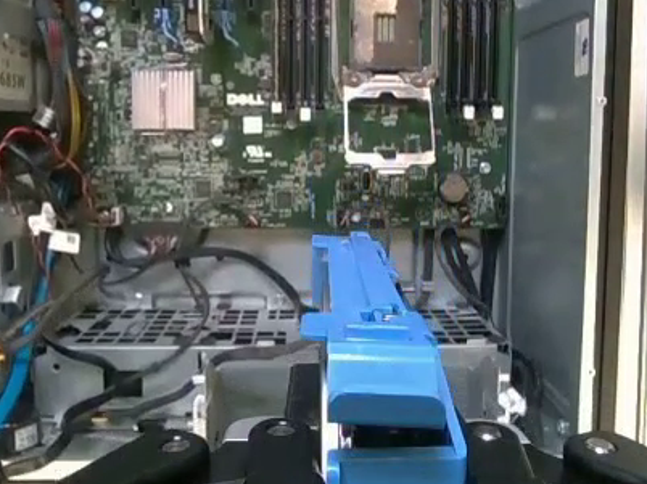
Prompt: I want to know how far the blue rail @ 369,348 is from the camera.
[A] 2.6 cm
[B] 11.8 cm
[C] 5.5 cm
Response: [B]

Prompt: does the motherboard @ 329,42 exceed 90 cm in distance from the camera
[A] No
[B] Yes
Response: [A]

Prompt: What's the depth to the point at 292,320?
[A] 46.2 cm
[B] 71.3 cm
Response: [A]

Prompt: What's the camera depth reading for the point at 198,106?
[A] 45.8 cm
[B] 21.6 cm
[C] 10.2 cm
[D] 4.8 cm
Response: [A]

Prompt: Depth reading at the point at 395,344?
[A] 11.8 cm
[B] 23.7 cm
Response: [A]

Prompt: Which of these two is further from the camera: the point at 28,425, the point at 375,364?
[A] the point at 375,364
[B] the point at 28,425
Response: [B]

